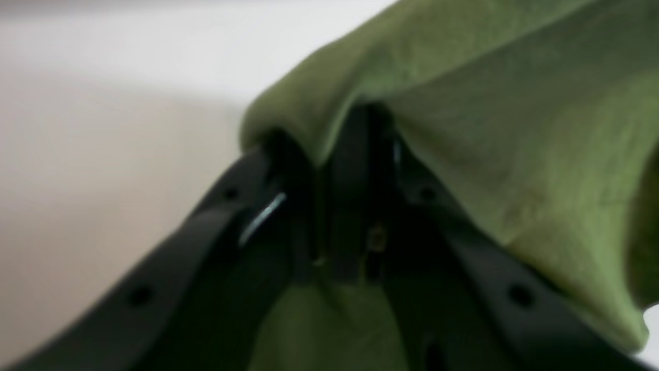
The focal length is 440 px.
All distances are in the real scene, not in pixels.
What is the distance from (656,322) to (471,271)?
29.3cm

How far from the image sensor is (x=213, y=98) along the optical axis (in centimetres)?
39.9

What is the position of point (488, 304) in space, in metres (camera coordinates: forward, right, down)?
(0.061, 0.022, 0.016)

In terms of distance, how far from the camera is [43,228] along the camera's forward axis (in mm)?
310

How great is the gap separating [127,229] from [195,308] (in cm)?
27.6

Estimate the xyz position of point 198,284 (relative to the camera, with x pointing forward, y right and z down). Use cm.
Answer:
(6.6, -1.9, 1.4)

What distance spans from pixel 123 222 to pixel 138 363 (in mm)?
290

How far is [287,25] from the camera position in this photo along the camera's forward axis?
1.565 feet

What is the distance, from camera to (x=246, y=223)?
8.0 centimetres

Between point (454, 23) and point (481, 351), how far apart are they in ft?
0.245

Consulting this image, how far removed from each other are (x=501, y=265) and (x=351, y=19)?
466mm

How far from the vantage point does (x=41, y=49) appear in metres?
0.433

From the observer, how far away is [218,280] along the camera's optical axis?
2.83 inches

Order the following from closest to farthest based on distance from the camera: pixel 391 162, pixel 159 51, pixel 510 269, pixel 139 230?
pixel 510 269
pixel 391 162
pixel 139 230
pixel 159 51

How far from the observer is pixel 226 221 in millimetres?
79

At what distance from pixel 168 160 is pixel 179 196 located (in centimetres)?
3.9

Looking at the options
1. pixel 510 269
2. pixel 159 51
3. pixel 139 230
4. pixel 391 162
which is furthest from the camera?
pixel 159 51

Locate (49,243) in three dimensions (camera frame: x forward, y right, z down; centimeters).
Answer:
(30.3, -18.9, 3.9)

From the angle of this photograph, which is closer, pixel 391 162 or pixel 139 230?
pixel 391 162

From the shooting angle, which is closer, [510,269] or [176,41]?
[510,269]

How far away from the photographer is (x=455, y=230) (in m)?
0.076

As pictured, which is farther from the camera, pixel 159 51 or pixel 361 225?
pixel 159 51

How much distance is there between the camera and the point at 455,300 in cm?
7.0
